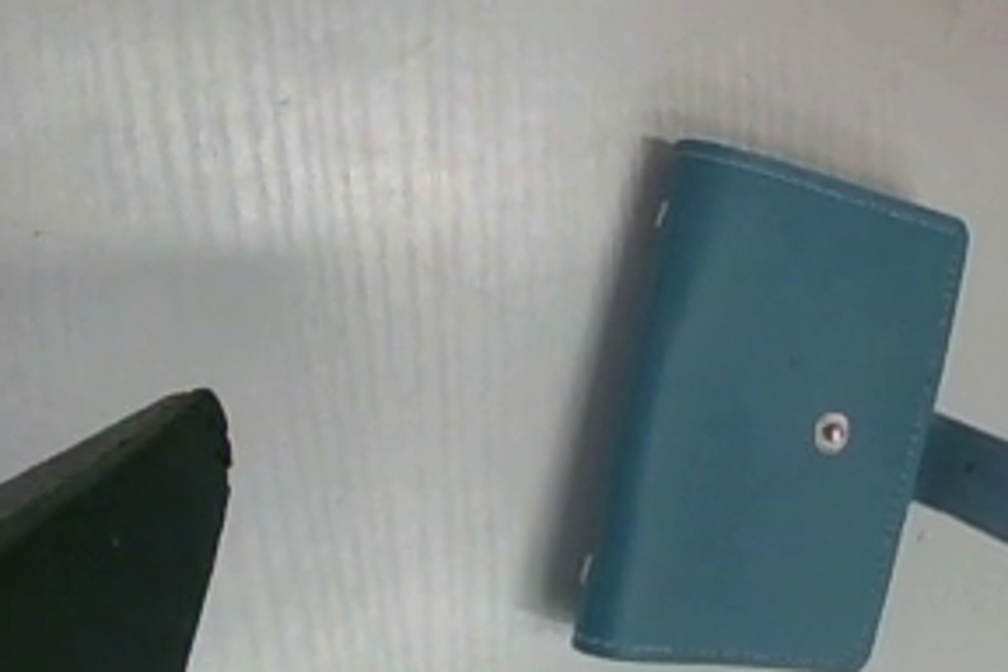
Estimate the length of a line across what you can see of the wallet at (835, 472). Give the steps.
Actual size: about 10.1 cm
Edges: (797, 666), (889, 199)
Size in the image = sqrt((889 - 797)^2 + (666 - 199)^2) = 476 px
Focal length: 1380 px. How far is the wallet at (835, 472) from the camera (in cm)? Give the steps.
Distance = focal length * actual size / size in the image = 1380 * 10.1 / 476 = 29.3 cm
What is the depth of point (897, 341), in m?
0.30
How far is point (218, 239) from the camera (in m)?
0.24
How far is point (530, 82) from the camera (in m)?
0.27
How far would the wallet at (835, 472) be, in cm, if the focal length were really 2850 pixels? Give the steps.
Distance = focal length * actual size / size in the image = 2850 * 10.1 / 476 = 60.5 cm
